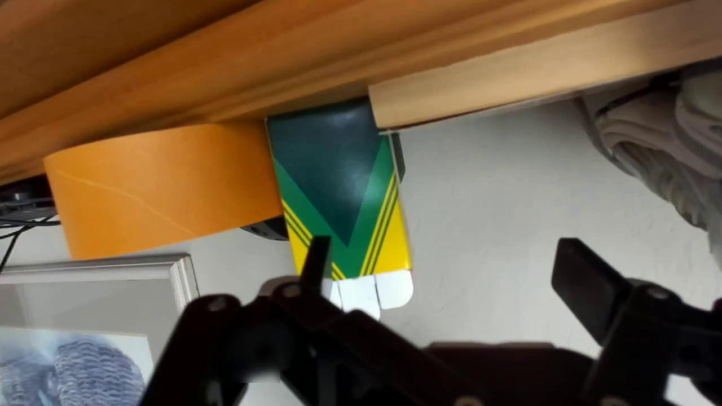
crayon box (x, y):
column 338, row 186
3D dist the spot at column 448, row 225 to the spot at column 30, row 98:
330 millimetres.
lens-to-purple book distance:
Not found.
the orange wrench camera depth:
No orange wrench in view.
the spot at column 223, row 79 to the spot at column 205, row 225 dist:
63 millimetres.
